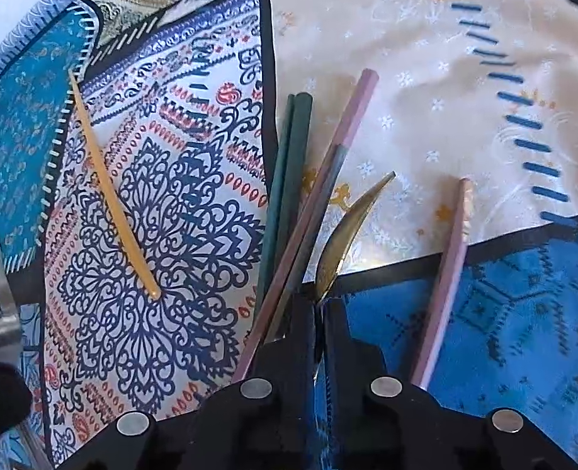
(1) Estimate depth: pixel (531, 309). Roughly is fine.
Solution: roughly 110 mm
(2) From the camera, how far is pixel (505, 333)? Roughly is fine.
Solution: roughly 111 mm
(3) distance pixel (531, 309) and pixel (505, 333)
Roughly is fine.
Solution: roughly 12 mm
